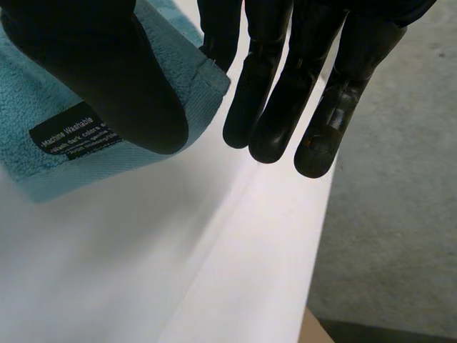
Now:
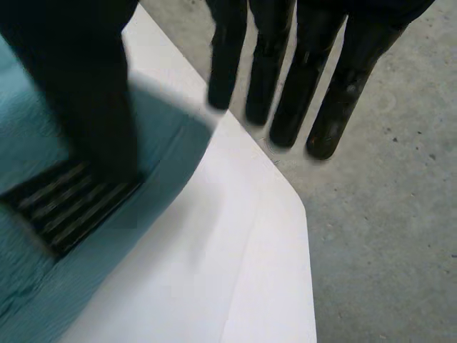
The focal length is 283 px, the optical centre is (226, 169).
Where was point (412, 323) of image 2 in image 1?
[428, 225]
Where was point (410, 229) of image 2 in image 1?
[442, 143]
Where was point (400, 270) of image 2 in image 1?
[426, 179]
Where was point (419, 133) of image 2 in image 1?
out of view
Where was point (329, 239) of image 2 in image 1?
[364, 147]
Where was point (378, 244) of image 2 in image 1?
[408, 155]
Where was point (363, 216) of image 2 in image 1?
[397, 129]
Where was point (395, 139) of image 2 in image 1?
[442, 54]
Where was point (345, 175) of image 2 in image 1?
[386, 89]
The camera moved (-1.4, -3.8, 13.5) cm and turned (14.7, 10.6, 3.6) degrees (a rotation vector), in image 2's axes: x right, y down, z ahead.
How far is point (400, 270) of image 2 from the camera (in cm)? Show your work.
Match in image 1: (426, 179)
Lens distortion: small
Without the rotation = (426, 179) rotated by (-14.7, -10.6, -3.6) degrees = (363, 239)
Parallax in x = 363 - 400 = -37 px
Pixels from centre = 363 - 226 = 137 px
Depth = (focal length × move right - pixels from centre × move ahead) / parallax = (283 × (-1.4) - 137 × 13.5) / (-37) = (-396.2 - 1849.5) / (-37) = -2245.7 / (-37) = 60.7 cm
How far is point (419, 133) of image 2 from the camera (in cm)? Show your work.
Match in image 1: out of view, so can't triangulate
Estimated depth ≈ 50.8 cm
